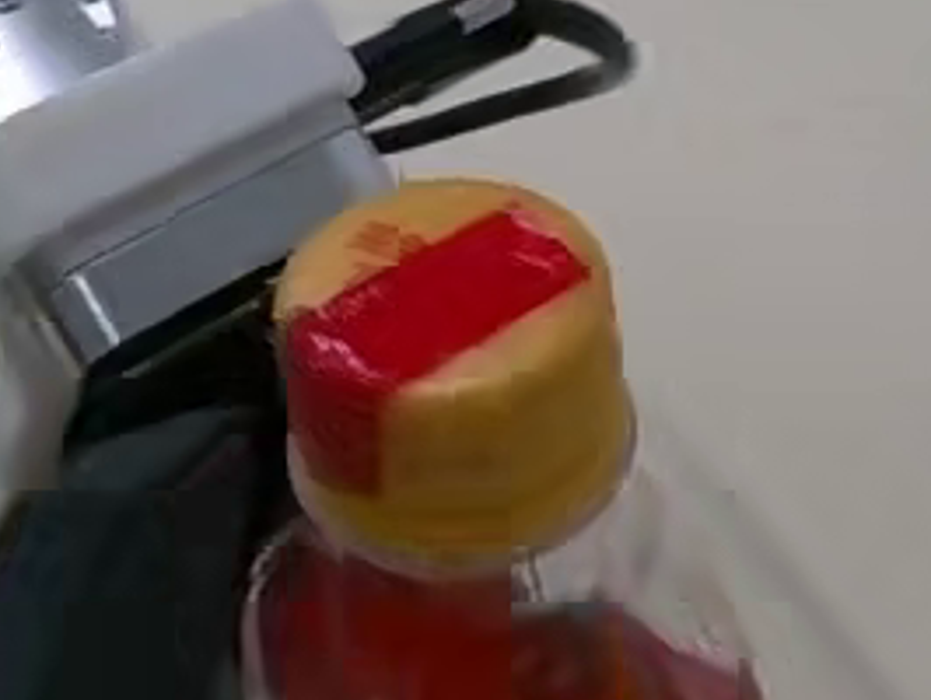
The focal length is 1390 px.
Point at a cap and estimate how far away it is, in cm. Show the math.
Location: (460, 411)
Endpoints: (433, 180), (476, 562)
Span in the image = sqrt((476 - 433)^2 + (562 - 180)^2) = 384 px
Real span: about 3.4 cm
Depth = focal length * real span / span in the image = 1390 * 3.4 / 384 = 12.3 cm
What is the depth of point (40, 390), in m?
0.174
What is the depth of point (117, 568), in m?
0.075
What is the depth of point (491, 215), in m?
0.122
